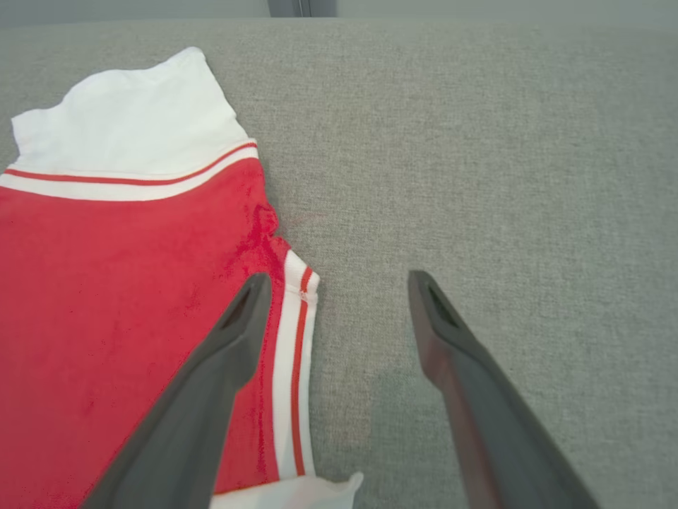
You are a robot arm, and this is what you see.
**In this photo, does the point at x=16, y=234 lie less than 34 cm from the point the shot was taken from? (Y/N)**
Y.

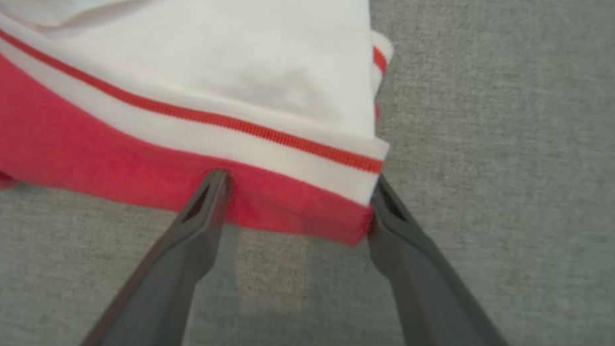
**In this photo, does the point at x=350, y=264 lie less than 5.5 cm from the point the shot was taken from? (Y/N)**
N.

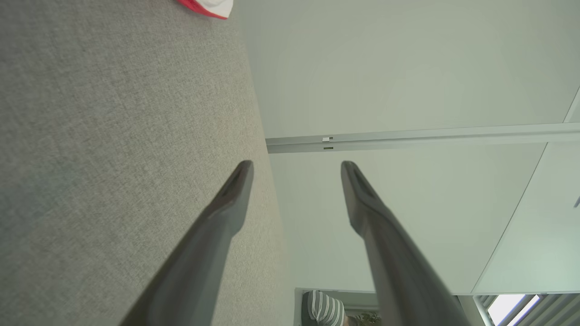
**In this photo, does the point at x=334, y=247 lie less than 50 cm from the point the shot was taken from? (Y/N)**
N.

